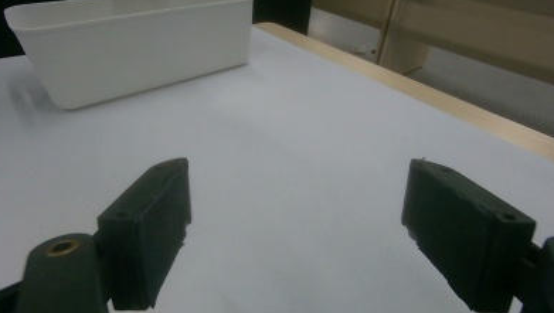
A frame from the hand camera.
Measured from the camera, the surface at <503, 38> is 138 centimeters away.
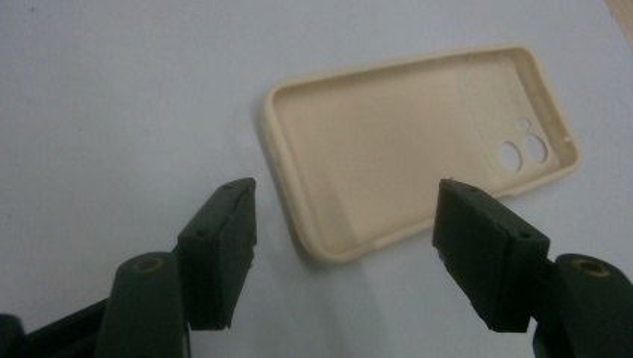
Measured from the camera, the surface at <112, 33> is 14 centimeters away.
